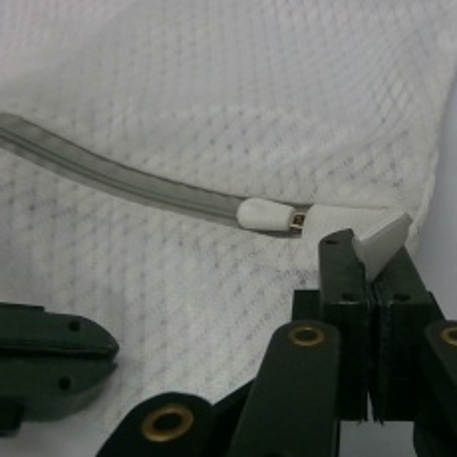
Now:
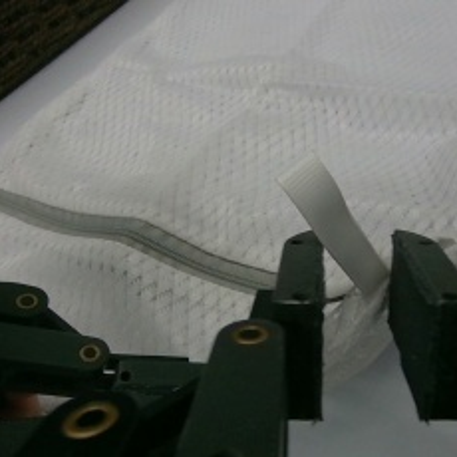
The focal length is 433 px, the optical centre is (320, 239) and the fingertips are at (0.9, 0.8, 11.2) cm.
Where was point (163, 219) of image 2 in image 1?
[42, 115]
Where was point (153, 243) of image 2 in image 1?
[29, 143]
